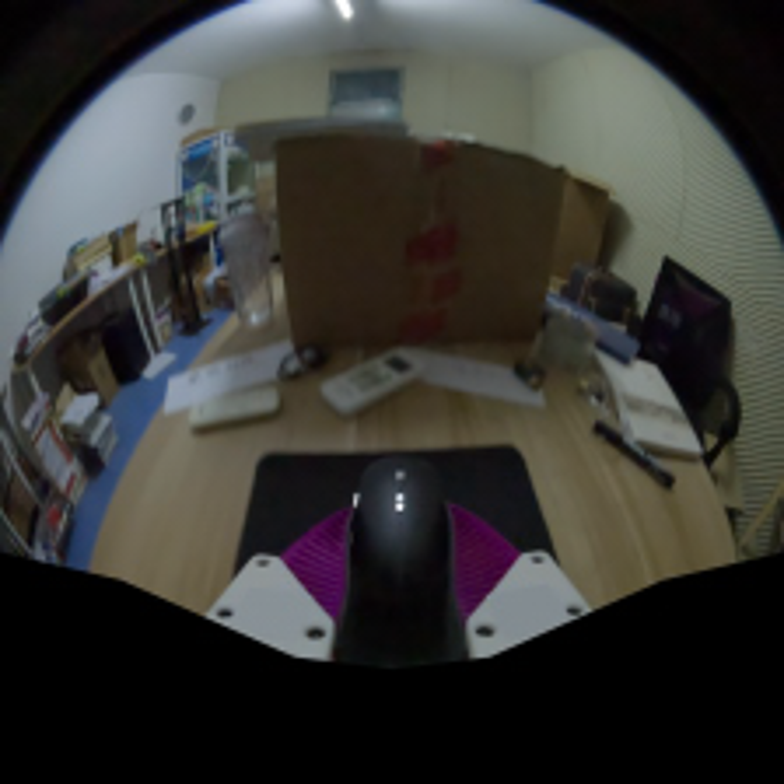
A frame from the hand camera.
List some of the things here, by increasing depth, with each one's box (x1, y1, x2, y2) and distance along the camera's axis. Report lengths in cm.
black mouse pad: [234, 448, 556, 574]; 24.6 cm
black marker pen: [595, 420, 676, 490]; 28.0 cm
white remote control: [189, 385, 280, 430]; 33.3 cm
cardboard box: [276, 136, 564, 346]; 35.3 cm
white paper sheet: [164, 340, 294, 413]; 37.3 cm
white remote control: [322, 350, 424, 416]; 37.5 cm
clear plastic cup: [220, 214, 273, 329]; 39.6 cm
white paper sheet: [416, 350, 546, 406]; 41.7 cm
cardboard box: [550, 172, 612, 280]; 136.5 cm

